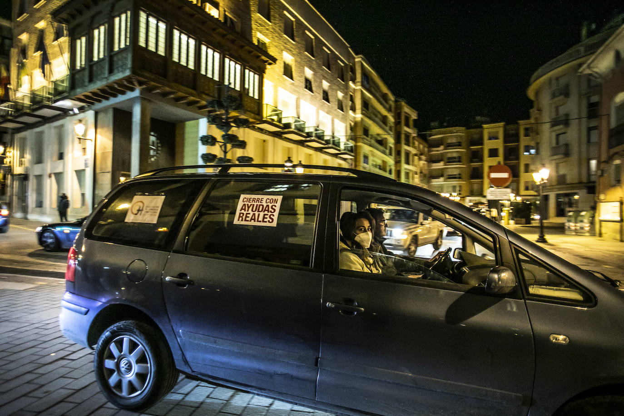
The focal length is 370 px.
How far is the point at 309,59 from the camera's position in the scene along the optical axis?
32500 mm

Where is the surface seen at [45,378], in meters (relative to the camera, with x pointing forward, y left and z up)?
(3.22, 2.31, -1.48)

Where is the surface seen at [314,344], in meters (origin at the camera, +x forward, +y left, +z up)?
(2.29, -0.01, -0.84)

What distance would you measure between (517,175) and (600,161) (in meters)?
40.7

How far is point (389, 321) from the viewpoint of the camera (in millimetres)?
2168

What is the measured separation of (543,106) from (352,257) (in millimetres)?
46643

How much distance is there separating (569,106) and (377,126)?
19340 mm

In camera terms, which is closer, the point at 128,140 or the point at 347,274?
the point at 347,274

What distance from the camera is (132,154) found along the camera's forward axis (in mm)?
18547

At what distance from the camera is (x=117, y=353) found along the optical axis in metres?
2.79

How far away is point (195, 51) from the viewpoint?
19891mm

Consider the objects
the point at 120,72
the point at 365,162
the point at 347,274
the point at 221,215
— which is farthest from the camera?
the point at 365,162

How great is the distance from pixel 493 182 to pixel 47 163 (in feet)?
88.3

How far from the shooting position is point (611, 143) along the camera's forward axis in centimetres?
2075

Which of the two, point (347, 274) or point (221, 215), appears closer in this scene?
point (347, 274)

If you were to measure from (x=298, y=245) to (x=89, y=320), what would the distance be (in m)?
1.88

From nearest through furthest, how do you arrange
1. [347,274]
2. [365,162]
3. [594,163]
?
[347,274]
[594,163]
[365,162]

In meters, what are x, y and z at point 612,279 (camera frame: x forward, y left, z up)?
(2.64, -2.13, -0.51)

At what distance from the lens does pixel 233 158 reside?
24109 mm

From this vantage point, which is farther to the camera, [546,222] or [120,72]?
[546,222]

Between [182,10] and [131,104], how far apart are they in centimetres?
542

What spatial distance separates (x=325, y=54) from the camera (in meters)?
35.5

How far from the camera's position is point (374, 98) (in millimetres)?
44969
